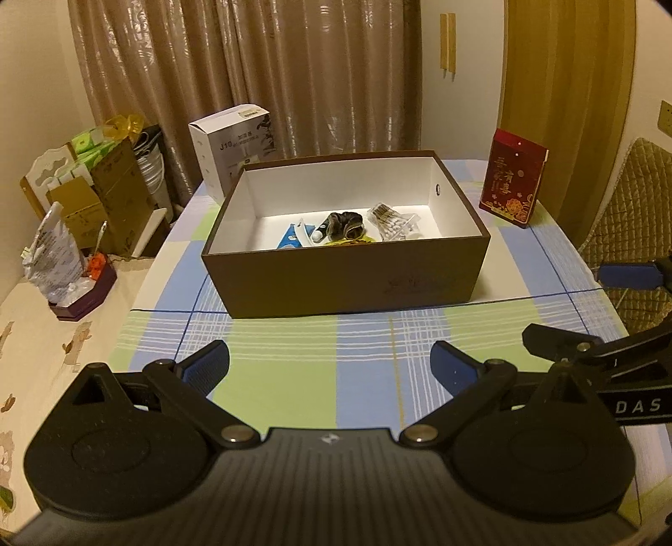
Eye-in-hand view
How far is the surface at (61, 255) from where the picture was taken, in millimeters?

The depth is 823 millimeters.

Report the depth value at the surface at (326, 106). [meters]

Estimated at 1.446 meters.

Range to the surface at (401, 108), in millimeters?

Maybe 1406 millimeters.

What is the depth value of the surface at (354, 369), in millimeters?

It's 355 millimeters away.

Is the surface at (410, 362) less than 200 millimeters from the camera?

no

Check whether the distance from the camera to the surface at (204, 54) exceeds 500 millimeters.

yes

